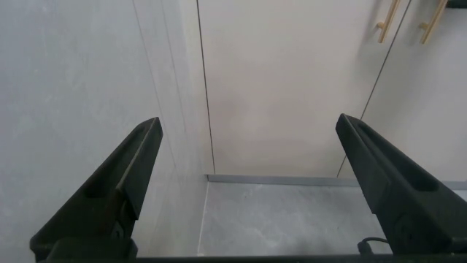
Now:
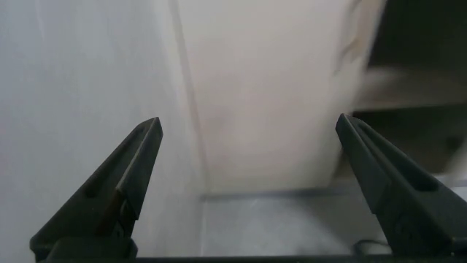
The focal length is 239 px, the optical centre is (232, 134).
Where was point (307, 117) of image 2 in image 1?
[323, 104]
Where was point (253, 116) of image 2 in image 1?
[266, 98]
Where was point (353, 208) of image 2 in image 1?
[360, 202]
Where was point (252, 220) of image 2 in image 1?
[255, 206]
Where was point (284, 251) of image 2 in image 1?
[286, 239]
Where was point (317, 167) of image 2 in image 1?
[328, 157]
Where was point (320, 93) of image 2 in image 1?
[340, 78]
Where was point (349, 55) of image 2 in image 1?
[376, 38]
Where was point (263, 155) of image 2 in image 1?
[273, 140]
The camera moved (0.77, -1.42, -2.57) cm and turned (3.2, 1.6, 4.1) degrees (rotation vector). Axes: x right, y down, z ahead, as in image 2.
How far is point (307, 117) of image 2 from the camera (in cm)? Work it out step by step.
In image 1: (323, 104)
Lens distortion: small
Without the rotation = (323, 104) rotated by (-3.2, -1.6, -4.1) degrees = (313, 112)
Shift in x = 313 - 307 = 6 px, too small to triangulate
Depth by eye: about 63.3 cm
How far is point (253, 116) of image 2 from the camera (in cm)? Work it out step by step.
In image 1: (266, 98)
Lens distortion: small
Without the rotation = (266, 98) rotated by (-3.2, -1.6, -4.1) degrees = (257, 110)
Shift in y = 110 - 116 = -6 px, too small to triangulate
Depth by eye: about 62.3 cm
